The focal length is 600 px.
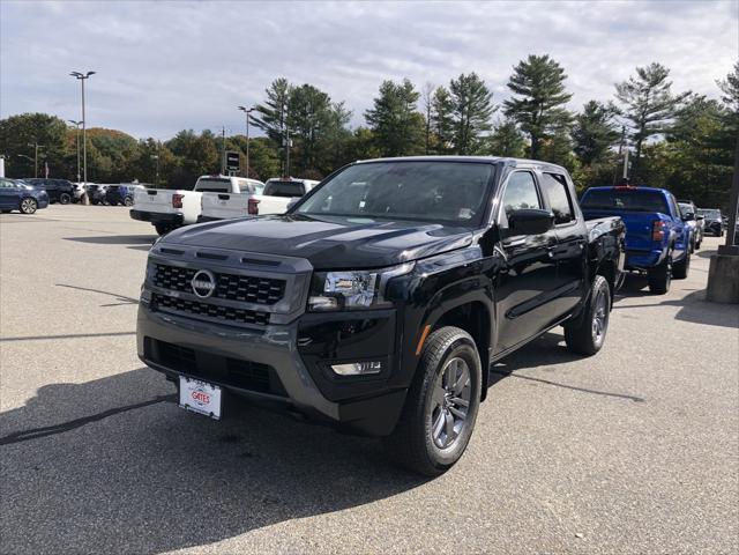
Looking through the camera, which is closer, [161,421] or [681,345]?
[161,421]

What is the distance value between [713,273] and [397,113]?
65.3 meters

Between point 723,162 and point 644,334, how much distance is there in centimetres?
4757

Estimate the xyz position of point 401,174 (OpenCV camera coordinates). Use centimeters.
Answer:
(24, -78, 450)

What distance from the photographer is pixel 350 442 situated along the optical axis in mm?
3859

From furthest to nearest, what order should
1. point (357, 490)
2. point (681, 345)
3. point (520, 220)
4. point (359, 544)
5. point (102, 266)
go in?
point (102, 266) → point (681, 345) → point (520, 220) → point (357, 490) → point (359, 544)

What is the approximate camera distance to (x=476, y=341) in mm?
3791

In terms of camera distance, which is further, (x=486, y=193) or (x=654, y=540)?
(x=486, y=193)

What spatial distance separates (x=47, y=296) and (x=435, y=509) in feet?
22.1

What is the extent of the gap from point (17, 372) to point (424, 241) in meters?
3.68

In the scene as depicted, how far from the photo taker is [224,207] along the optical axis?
1472 centimetres

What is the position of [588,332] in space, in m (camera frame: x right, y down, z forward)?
(2.23, 0.56, 6.09)

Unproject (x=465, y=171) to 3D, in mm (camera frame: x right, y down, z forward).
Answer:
(699, -766, 4324)

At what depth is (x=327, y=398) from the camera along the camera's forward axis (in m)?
2.82

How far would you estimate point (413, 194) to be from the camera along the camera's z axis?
4242 mm

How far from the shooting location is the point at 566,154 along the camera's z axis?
6850 centimetres

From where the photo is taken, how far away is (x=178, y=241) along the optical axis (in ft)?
11.3

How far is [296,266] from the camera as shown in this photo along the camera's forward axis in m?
2.90

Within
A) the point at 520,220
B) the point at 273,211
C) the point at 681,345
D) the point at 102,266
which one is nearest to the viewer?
the point at 520,220

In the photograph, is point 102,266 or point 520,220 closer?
point 520,220

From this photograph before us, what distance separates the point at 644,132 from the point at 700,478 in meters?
71.8

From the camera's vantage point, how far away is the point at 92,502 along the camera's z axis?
9.71 feet

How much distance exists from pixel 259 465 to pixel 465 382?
131cm
